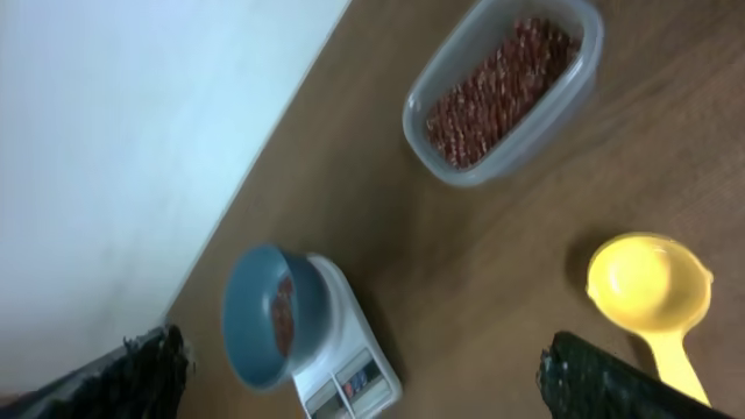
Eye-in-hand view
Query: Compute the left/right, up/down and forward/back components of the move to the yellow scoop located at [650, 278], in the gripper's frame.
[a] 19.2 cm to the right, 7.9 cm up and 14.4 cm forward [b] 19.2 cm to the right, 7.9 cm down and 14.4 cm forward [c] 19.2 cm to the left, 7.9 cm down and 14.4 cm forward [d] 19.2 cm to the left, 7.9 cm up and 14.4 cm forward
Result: [b] 19.2 cm to the right, 7.9 cm down and 14.4 cm forward
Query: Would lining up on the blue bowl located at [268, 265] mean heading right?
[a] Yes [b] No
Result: [b] No
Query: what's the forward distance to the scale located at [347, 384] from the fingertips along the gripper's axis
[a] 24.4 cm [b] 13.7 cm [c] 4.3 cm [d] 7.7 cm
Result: [a] 24.4 cm
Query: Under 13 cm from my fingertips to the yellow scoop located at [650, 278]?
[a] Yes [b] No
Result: [b] No
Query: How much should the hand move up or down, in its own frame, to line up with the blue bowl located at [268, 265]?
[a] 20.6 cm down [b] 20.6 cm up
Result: [a] 20.6 cm down
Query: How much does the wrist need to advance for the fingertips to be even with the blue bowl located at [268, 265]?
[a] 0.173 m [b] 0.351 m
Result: [b] 0.351 m
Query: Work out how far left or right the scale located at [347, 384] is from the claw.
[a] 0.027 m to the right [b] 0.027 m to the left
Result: [b] 0.027 m to the left
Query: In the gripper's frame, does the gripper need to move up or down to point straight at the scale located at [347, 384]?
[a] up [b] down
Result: [b] down
